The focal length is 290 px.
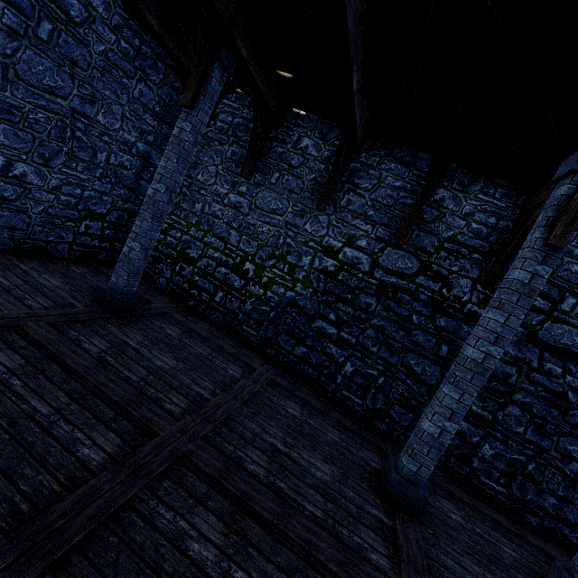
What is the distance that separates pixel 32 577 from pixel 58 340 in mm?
3000

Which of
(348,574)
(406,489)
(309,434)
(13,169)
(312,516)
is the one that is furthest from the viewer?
(13,169)

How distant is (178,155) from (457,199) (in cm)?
591

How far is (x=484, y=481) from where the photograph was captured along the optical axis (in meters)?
5.61

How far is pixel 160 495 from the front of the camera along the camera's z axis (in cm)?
273

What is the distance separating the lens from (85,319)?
498 centimetres

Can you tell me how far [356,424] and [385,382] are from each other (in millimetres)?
1096

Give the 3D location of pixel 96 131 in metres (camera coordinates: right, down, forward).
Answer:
(-4.38, -3.58, 6.56)

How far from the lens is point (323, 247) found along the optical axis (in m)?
7.20

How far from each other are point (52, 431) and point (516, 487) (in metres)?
7.52

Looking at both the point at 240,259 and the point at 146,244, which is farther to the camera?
the point at 240,259

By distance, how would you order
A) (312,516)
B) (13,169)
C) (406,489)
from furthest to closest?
1. (13,169)
2. (406,489)
3. (312,516)

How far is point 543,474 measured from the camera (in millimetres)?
5426

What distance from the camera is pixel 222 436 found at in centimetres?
387

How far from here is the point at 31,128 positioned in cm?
554

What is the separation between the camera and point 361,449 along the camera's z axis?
5.21 meters

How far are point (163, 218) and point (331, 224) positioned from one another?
3.83m

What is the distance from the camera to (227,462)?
135 inches

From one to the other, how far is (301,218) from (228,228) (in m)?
2.04

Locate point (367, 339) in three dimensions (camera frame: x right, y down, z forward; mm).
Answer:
(1796, 1152, 6645)

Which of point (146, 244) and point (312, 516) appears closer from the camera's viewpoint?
point (312, 516)

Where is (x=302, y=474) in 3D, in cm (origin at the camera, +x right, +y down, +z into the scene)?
(18, 249, 388)

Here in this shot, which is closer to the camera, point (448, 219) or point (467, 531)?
point (467, 531)
